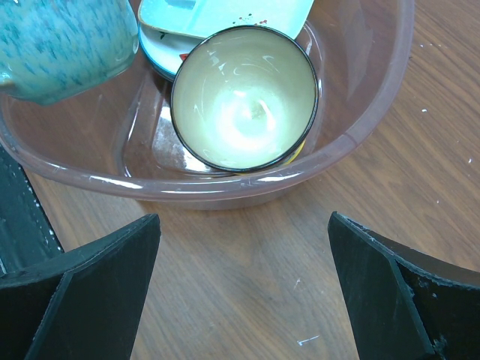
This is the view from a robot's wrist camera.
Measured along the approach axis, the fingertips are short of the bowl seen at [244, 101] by 18.0 cm.
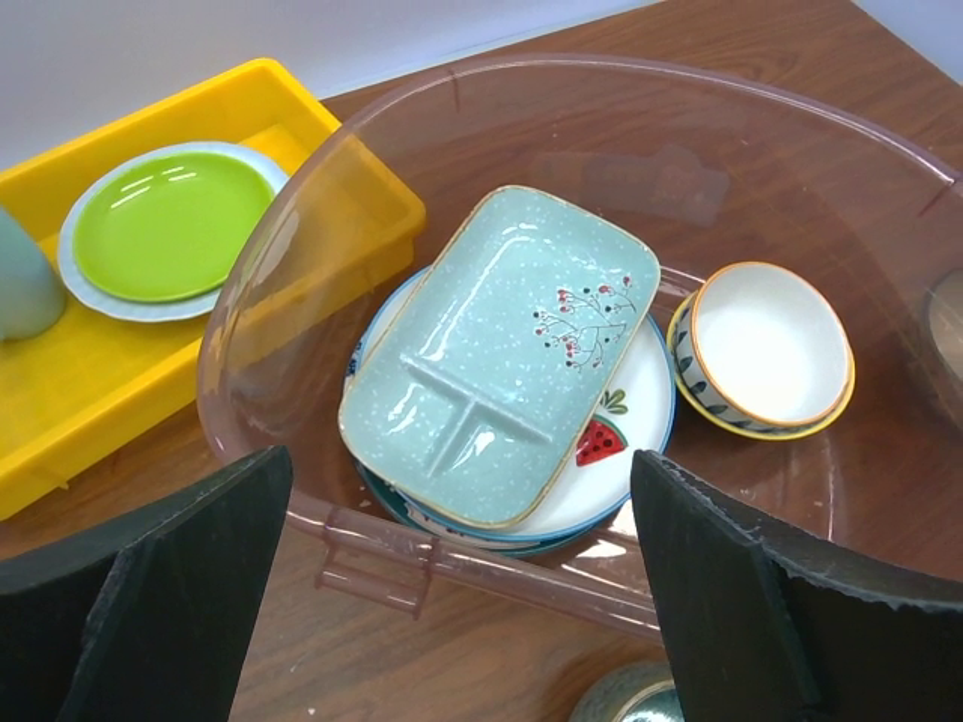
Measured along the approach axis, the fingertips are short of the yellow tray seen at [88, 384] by 19.8 cm.
